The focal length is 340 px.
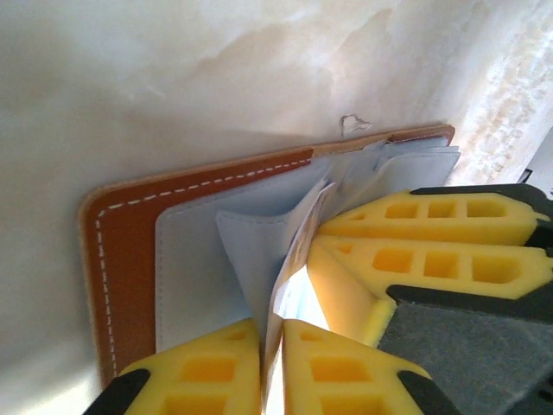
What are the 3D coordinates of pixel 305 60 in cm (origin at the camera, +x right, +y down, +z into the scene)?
(0.8, -3.3, 7.5)

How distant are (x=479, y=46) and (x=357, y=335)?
126 mm

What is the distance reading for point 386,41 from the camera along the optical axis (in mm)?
92

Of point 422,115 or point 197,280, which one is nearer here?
point 197,280

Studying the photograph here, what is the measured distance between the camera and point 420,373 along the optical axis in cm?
6.2

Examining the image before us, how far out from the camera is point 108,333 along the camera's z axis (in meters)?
0.07

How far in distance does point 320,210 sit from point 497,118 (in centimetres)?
17.7

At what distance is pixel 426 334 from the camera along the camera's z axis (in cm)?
7.8

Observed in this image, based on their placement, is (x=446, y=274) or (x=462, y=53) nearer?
(x=446, y=274)

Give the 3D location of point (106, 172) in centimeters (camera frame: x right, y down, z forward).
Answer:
(-2.8, -0.6, 5.7)

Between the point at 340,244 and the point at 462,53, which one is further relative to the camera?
the point at 462,53

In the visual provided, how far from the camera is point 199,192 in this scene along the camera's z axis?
7.1 cm

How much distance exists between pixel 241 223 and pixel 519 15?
0.16 m

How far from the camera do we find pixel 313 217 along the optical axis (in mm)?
101

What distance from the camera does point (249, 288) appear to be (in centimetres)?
8.2

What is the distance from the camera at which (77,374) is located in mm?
78

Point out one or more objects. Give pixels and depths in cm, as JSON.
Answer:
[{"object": "card holder", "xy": [130, 233], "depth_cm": 6.4}]
